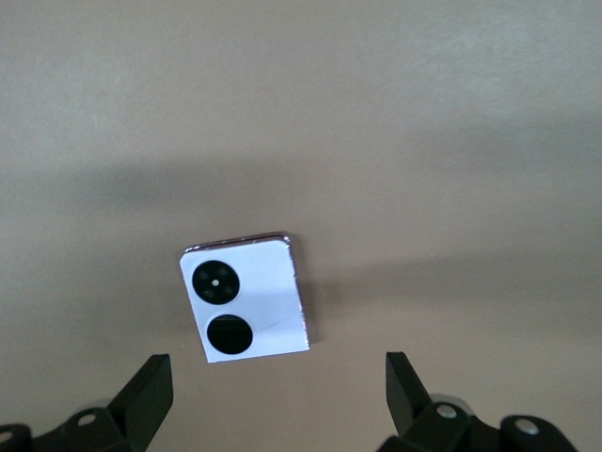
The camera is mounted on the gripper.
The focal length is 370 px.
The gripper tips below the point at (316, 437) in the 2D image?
no

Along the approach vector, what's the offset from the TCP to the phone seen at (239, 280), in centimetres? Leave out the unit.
7.5

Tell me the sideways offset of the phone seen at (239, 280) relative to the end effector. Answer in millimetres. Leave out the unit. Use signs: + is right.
-30

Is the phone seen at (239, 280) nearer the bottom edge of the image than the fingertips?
no

